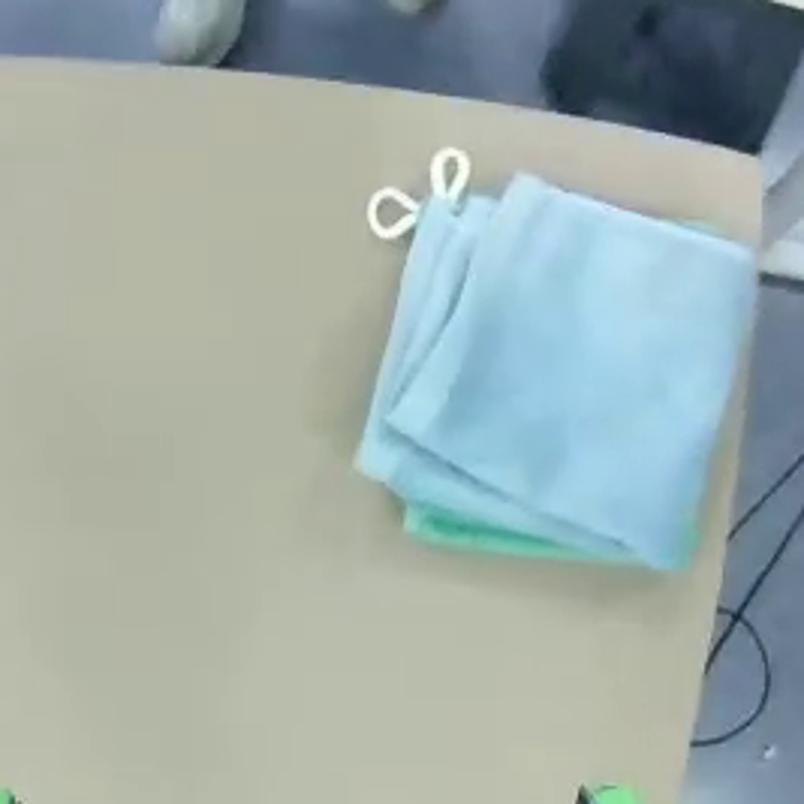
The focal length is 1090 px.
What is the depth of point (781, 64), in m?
1.170
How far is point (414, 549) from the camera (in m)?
0.604
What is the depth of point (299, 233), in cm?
61.7
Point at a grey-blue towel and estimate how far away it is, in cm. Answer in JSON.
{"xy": [573, 353], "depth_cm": 55.9}
